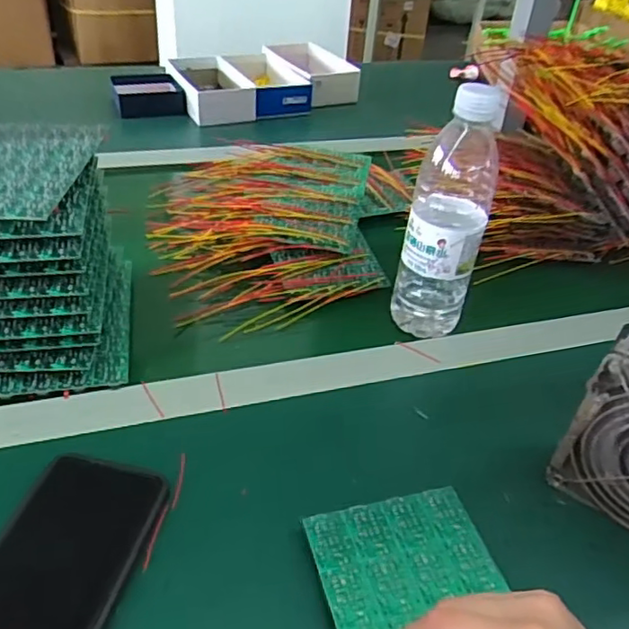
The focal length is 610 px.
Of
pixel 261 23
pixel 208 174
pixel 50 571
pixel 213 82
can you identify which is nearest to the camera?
pixel 50 571

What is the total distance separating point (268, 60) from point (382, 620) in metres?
0.99

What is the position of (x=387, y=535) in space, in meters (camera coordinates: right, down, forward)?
(0.044, 0.134, 0.368)

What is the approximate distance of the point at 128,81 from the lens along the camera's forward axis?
37.57 inches

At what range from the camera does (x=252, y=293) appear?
570mm

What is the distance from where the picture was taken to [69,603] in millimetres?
329

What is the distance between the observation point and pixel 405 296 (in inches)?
22.39

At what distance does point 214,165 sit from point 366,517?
0.48m

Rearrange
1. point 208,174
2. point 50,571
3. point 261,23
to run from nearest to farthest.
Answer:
point 50,571 < point 208,174 < point 261,23

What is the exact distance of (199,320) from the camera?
0.55m

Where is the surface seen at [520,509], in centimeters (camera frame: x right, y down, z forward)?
(13.6, 12.9, 40.2)

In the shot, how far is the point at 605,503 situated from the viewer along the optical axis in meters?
0.40

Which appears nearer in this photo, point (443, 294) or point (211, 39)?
point (443, 294)

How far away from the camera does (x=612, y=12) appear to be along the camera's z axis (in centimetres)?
239.8

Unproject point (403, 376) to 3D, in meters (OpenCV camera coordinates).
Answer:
(0.075, 0.051, 0.508)

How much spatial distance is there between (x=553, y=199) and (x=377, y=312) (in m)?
0.22

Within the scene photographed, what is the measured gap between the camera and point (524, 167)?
652 millimetres

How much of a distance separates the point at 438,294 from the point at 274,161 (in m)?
0.26

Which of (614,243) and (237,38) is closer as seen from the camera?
(614,243)

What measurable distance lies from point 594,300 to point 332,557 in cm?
49.5

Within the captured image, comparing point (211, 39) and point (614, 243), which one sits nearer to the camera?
point (614, 243)

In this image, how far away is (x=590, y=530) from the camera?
0.40 meters

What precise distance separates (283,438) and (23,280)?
218mm
